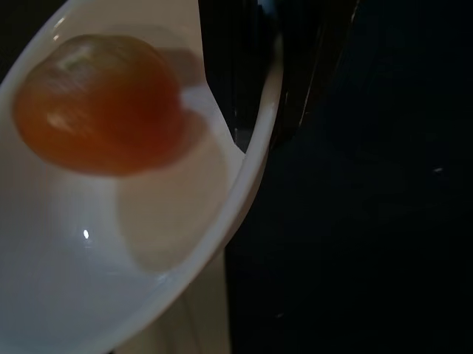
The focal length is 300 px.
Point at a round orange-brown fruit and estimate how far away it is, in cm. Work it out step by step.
Location: (100, 102)
Endpoints: (98, 35), (98, 173)
Apparent size = 173 - 35 = 138 px
Physical size ≈ 5.8 cm
Depth = focal length · physical size / apparent size = 300 · 5.8 / 138 = 12.6 cm
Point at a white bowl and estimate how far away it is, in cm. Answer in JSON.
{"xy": [111, 265], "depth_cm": 13.9}
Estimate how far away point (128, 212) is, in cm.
15.0
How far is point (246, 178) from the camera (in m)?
0.068
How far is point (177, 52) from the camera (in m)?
0.145
